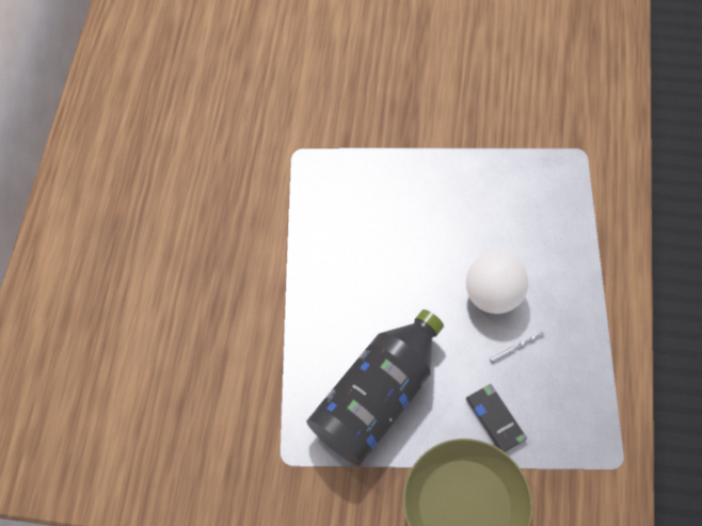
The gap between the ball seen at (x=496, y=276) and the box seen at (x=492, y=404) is 3 in.
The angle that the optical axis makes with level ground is 65 deg.
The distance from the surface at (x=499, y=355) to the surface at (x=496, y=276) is 4 in.
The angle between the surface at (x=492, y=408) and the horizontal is 0 deg.
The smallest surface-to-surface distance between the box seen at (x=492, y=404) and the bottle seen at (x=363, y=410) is 2 in.
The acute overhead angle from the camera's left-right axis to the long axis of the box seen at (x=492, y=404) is 60 deg.
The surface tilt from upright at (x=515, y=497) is 41 deg.
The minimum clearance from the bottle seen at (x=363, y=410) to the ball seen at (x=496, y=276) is 2 in.
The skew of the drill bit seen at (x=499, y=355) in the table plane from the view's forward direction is 62 deg.
